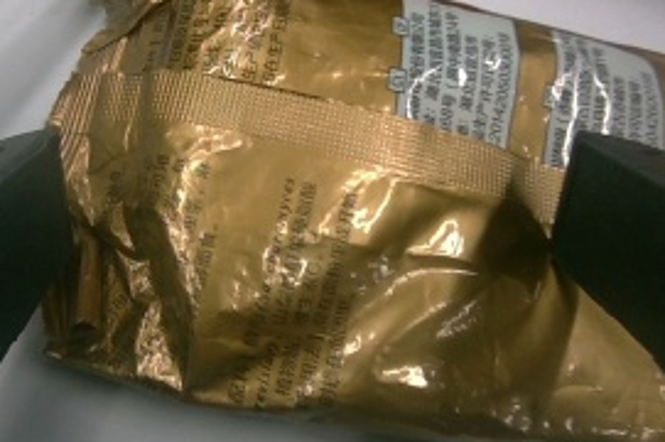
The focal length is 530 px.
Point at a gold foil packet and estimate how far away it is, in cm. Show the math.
Position in the image: (320, 124)
Endpoints: (393, 428), (470, 8)
Size in the image = sqrt((470 - 393)^2 + (428 - 8)^2) = 427 px
Actual size: about 8.1 cm
Distance from the camera = focal length * actual size / size in the image = 530 * 8.1 / 427 = 10.1 cm
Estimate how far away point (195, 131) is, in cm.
9.3
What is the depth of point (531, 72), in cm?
10.1
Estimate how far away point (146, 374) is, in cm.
8.9
